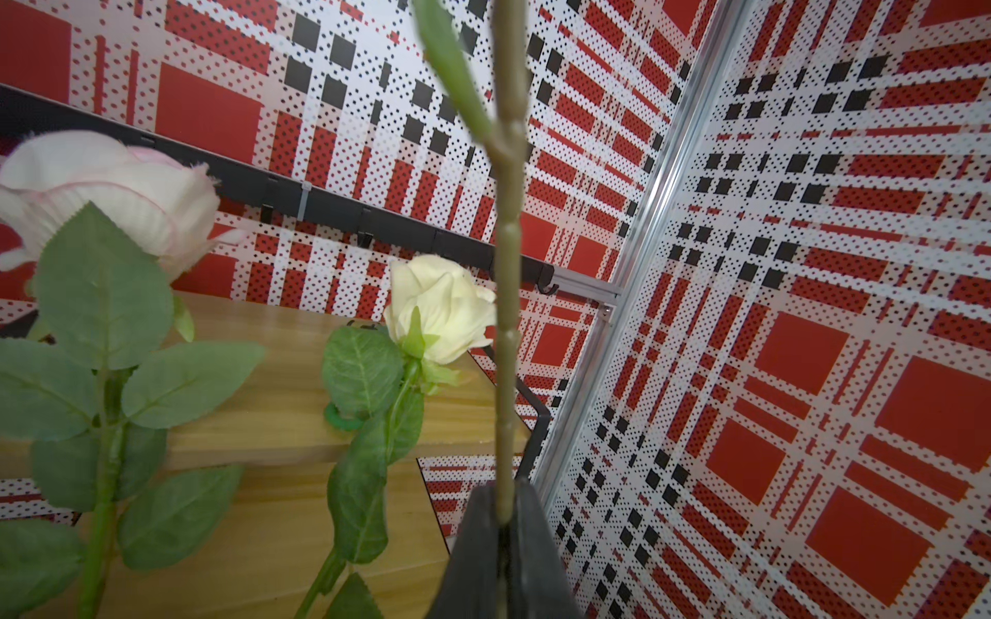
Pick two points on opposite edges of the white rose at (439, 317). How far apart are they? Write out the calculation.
Physical size ≈ 6.1 cm
Opposite edges: (434, 362), (447, 260)
Apparent size = √((447 − 434)² + (362 − 260)²) = 103 px
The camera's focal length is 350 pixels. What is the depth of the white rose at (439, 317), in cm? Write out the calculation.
Distance from the camera = focal length × physical size ÷ apparent size = 350 × 6.1 ÷ 103 = 20.7 cm
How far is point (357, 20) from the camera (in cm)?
32.5
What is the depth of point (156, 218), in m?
0.152
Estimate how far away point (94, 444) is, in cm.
14.1
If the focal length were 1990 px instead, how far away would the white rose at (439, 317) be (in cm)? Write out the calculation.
Distance from the camera = focal length × physical size ÷ apparent size = 1990 × 6.1 ÷ 103 = 117.9 cm
